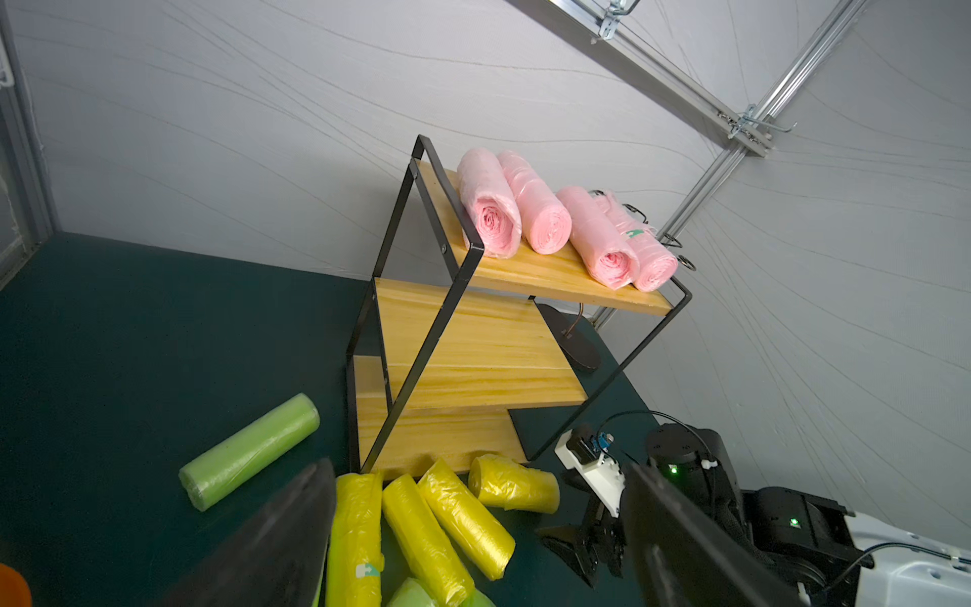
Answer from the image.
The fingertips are 0.385 meters off the table.
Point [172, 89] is 0.239 meters above the table.
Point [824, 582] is 0.279 meters above the table.
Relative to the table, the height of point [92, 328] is 0.000 meters.
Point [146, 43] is 0.283 meters above the table.
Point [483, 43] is 0.460 meters above the table.
